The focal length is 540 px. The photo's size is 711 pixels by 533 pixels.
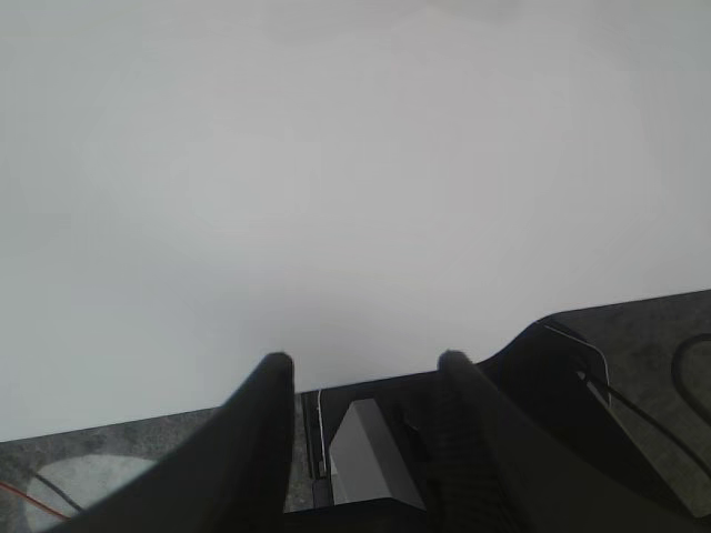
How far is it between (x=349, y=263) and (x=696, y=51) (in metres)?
0.28

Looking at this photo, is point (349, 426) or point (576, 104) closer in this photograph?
point (576, 104)

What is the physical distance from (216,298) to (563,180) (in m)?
0.23

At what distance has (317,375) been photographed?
33.2 cm

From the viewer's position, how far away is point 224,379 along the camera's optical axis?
0.33m

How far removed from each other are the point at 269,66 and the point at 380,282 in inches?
5.89

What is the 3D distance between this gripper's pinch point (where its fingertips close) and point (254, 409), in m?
0.04

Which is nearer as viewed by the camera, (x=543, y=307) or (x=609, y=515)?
(x=609, y=515)

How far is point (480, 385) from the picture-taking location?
10.0 cm

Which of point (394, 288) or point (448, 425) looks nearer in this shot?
point (448, 425)

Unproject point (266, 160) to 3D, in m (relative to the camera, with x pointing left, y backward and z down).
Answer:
(0.055, -0.334, -0.054)

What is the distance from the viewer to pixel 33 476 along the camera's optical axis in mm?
1189

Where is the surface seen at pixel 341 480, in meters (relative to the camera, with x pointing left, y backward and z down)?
(0.027, -1.034, 0.436)

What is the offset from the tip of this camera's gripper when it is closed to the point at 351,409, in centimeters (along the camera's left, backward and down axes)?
(1.0, -89.0, 26.5)

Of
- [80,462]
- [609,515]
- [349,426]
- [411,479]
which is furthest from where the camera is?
[80,462]

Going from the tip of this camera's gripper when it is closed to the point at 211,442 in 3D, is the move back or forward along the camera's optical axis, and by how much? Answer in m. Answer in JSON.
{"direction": "back", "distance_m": 0.038}

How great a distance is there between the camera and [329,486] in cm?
111.1

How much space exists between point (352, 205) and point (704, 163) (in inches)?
9.41

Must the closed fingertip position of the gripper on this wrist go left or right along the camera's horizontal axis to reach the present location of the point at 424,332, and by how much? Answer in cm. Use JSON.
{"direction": "right", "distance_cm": 4.1}

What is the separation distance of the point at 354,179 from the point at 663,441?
1.49m

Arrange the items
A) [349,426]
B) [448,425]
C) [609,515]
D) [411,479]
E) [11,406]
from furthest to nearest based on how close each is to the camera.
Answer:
[349,426], [411,479], [11,406], [448,425], [609,515]

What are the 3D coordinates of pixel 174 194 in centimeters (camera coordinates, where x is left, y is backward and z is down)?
(10.8, -32.6, -3.2)

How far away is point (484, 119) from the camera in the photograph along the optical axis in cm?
35.2

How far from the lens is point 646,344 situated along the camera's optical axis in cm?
146.0

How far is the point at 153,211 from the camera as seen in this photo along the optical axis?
0.32 metres

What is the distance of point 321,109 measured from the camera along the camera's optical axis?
33.9 cm

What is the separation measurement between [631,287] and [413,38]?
0.701 feet
